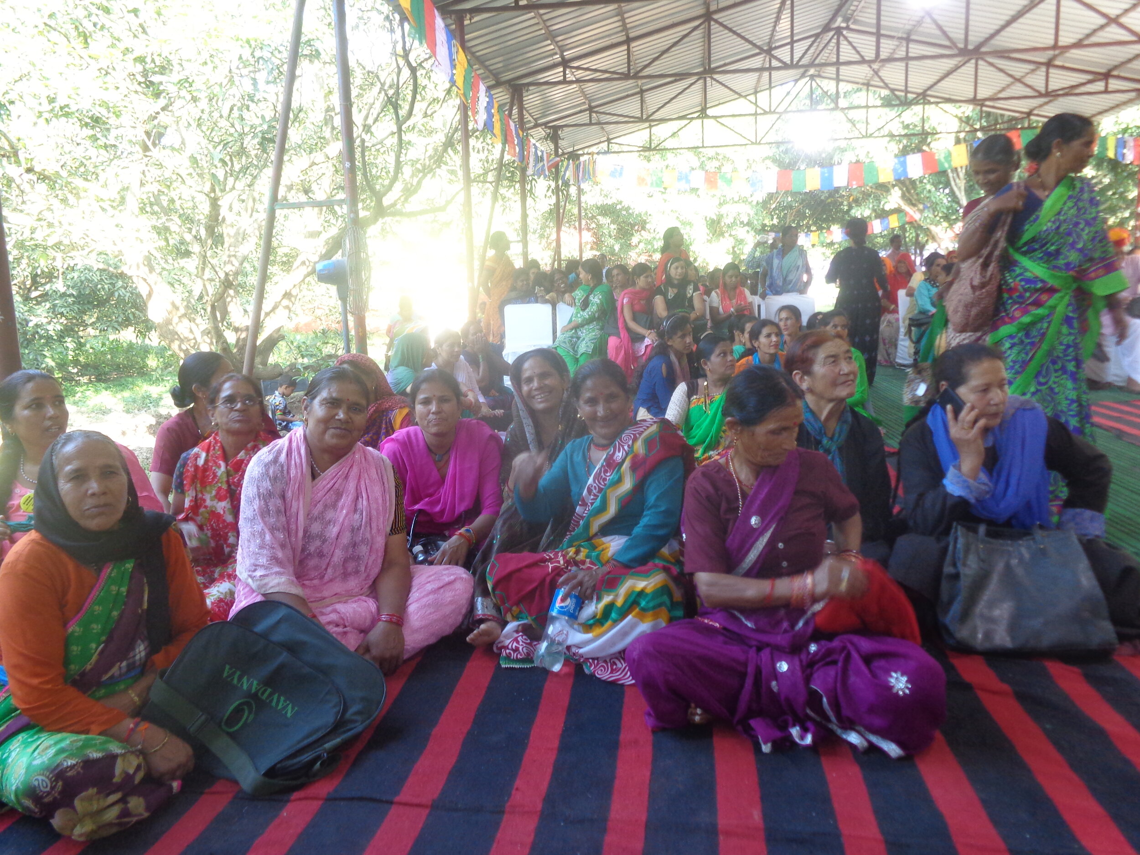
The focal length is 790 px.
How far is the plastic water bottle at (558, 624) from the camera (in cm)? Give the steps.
Endpoints: (573, 592), (548, 670)
Actual size ≈ 26.4 cm
Apparent size = √((573 - 548)² + (670 - 592)²) = 82 px
Distance = focal length · actual size / apparent size = 790 · 26.4 / 82 = 254.3 cm
